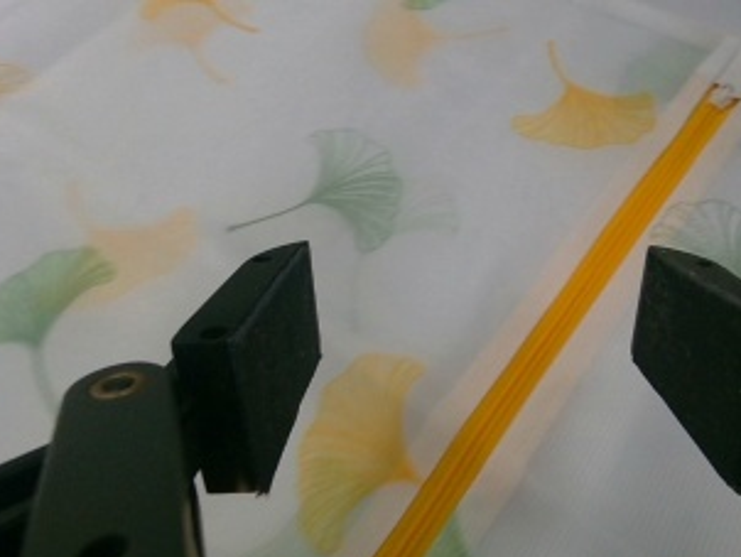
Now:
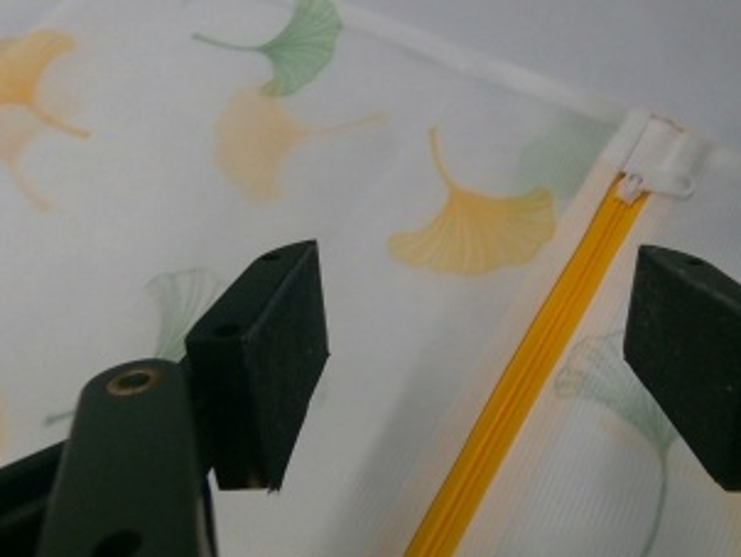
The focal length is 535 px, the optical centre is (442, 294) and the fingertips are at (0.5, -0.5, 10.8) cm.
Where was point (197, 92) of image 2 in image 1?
[348, 3]
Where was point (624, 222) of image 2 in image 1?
[714, 123]
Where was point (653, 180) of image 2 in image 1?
out of view
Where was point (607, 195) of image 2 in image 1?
[701, 101]
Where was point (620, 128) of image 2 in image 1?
[715, 51]
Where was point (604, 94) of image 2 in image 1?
[705, 24]
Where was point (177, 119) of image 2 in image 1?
[332, 22]
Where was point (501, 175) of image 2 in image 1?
[610, 78]
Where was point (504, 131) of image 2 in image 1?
[613, 47]
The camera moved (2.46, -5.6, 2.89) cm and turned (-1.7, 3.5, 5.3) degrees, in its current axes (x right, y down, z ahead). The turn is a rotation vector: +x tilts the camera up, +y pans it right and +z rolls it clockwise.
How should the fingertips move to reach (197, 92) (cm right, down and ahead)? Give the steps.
In image 1: (348, 3)
Lens distortion: small
Without the rotation = (348, 3) rotated by (1.7, -3.5, -5.3) degrees = (284, -10)
Shift in y = -10 - 92 = -102 px
Pixels from centre = -10 - 294 = -304 px
Depth = (focal length × move down - pixels from centre × move ahead) / shift = (535 × (-5.6) - (-304) × 2.89) / (-102) = (-2996 - (-878.56)) / (-102) = -2117.44 / (-102) = 20.8 cm
Right of the camera ≈ -9.6 cm
Down from the camera ≈ -8.0 cm
From the fingertips = (right, down, depth) - fingertips = (-9.6, -8.0, 20.8) - (0.5, -0.5, 10.8) = (-10.1, -7.5, 10.0) cm
Between the fingers? no
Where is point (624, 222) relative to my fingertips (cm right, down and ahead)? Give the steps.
In image 1: (714, 123)
Lens distortion: small
Without the rotation = (714, 123) rotated by (1.7, -3.5, -5.3) degrees = (660, 88)
Shift in y = 88 - 222 = -134 px
Pixels from centre = 88 - 294 = -206 px
Depth = (focal length × move down - pixels from centre × move ahead) / shift = (535 × (-5.6) - (-206) × 2.89) / (-134) = (-2996 - (-595.34)) / (-134) = -2400.66 / (-134) = 17.9 cm
Right of the camera = (x - centre x) × depth / focal length = (624 - 442) × 17.9 / 535 = 6.1 cm
Down from the camera = (y - centre y) × depth / focal length = (222 - 294) × 17.9 / 535 = -2.4 cm
From the fingertips = (right, down, depth) - fingertips = (6.1, -2.4, 17.9) - (0.5, -0.5, 10.8) = (5.6, -1.9, 7.1) cm
Between the fingers? no
